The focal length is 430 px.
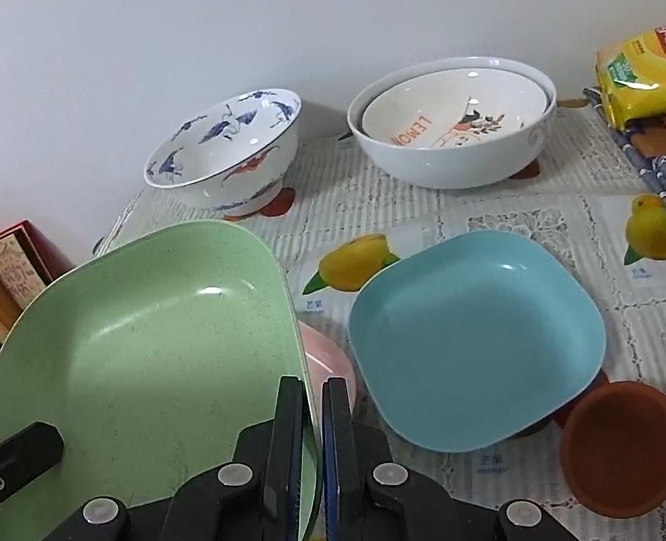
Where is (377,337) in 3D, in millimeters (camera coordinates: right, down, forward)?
(29, 43, 274)

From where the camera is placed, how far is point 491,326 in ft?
0.856

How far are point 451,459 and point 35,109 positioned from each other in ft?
2.254

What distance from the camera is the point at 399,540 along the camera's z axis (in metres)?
0.063

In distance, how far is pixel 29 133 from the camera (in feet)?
1.763

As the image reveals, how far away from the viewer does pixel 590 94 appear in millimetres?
400

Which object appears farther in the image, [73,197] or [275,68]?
[73,197]

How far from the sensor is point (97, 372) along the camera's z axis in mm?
163

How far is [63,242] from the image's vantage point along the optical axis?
0.699 metres

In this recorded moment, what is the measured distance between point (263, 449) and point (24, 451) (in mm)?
112

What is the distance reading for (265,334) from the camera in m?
0.144

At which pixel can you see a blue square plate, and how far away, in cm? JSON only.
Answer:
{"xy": [478, 335], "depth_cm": 26.0}

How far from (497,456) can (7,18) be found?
741mm

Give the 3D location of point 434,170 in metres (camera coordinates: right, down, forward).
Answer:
(0.079, -0.077, 0.324)

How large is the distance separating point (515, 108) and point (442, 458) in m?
0.331

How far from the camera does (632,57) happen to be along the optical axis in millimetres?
311

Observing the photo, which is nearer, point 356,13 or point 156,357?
point 156,357

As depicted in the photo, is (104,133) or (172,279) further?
(104,133)
